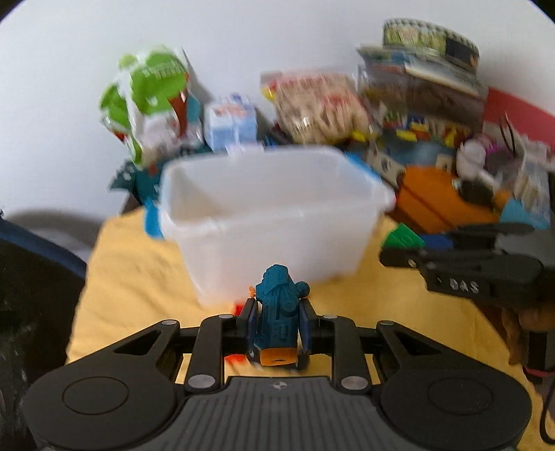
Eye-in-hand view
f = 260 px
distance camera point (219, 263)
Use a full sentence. Point (219, 263) sits 11 in from the camera.
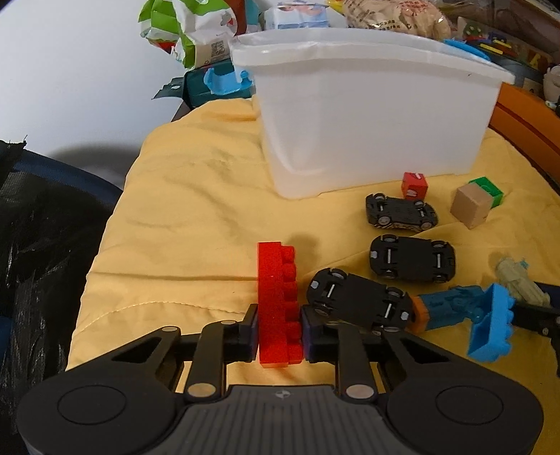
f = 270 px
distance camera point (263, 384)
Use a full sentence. Point (263, 384) sits 5 in from the camera.
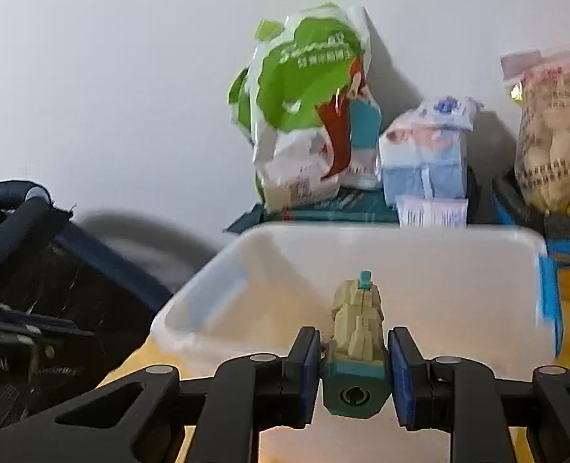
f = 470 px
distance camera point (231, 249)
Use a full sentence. Point (231, 249) sits 17 in from the camera.
